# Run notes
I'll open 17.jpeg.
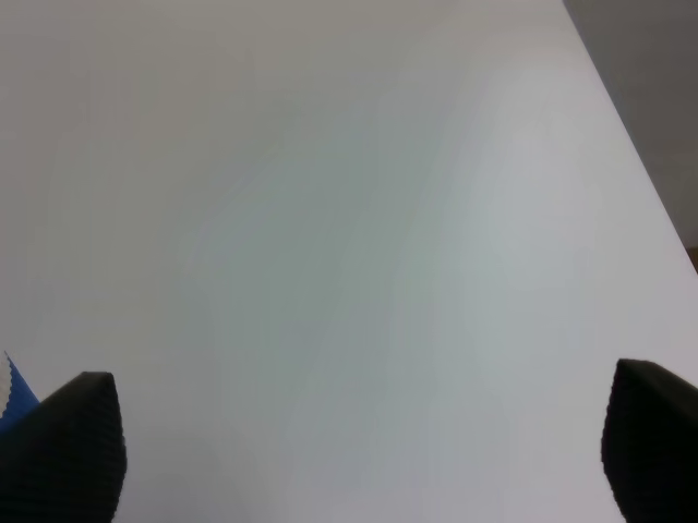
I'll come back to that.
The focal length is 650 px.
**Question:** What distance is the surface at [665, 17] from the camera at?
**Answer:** ~30 inches.

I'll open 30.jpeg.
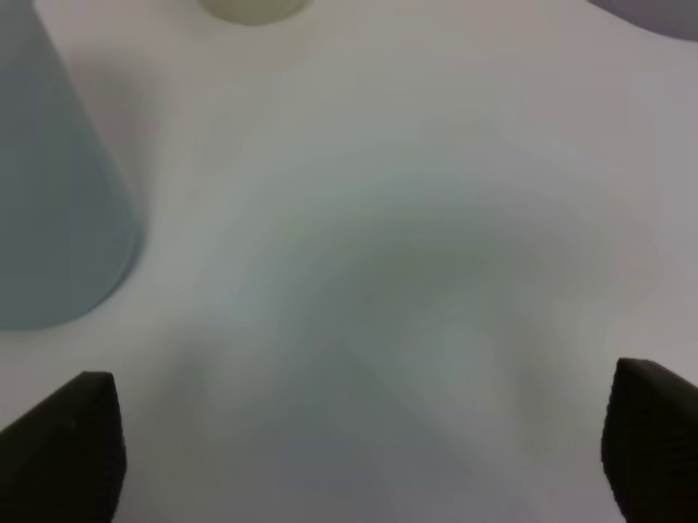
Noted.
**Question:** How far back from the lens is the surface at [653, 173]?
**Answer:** ~9 inches.

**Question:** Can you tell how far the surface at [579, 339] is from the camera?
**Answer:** ~8 inches.

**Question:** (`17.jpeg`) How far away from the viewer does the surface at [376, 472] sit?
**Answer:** ~13 inches.

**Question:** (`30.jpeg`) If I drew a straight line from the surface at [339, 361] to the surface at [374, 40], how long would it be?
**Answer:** ~6 inches.

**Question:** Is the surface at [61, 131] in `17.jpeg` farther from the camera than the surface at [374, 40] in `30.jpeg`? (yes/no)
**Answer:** Yes.

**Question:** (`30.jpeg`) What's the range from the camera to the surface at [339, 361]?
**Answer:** ~8 inches.

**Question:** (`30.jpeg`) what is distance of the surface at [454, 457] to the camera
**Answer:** ~7 inches.

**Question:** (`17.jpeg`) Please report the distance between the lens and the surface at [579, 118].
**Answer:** ~19 inches.

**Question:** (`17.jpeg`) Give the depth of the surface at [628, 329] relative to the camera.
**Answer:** ~15 inches.

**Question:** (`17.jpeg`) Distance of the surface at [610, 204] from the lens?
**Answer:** ~17 inches.

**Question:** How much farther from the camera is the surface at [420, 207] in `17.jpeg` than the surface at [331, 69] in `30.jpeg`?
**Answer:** 7 inches.

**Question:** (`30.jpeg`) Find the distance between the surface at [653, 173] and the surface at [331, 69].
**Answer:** ~5 inches.

